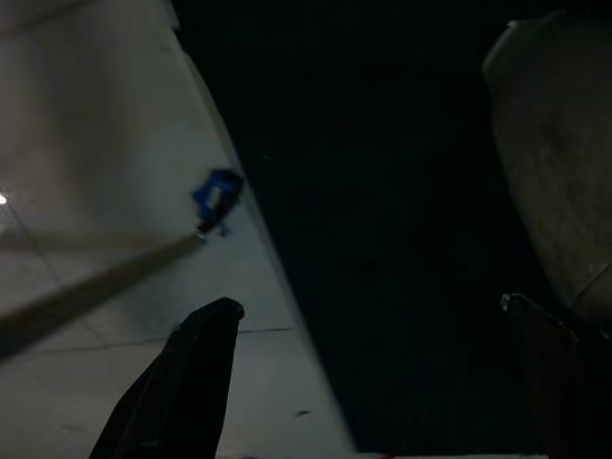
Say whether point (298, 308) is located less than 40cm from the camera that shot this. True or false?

False

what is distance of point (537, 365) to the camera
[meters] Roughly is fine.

Approx. 0.09m

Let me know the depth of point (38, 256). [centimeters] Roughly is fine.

Approx. 90cm

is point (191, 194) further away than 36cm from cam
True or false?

True

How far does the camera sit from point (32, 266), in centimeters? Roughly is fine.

Approx. 92cm

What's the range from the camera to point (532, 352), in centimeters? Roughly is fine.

Approx. 9cm

